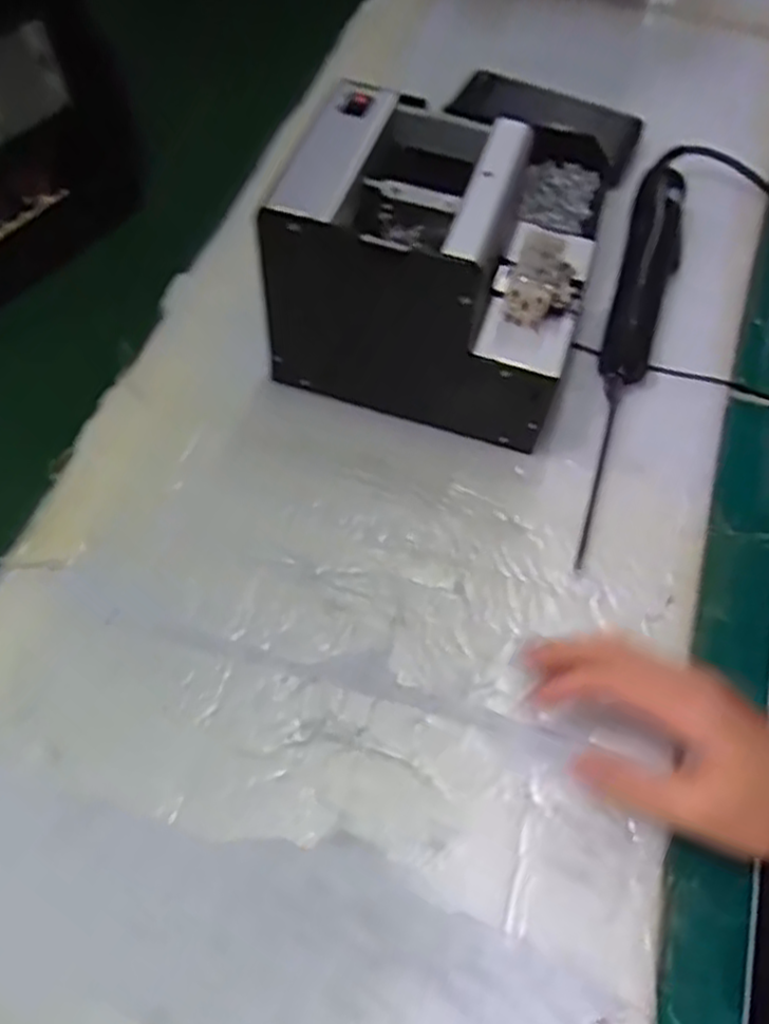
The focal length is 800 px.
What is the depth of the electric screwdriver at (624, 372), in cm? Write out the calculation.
Edge pixels: (673, 169), (578, 569)
True size across the line of sight ~ 27.9 cm
Apparent size = sqrt((673 - 578)**2 + (569 - 169)**2) = 411 px
Depth = focal length * true size / apparent size = 800 * 27.9 / 411 = 54.3 cm
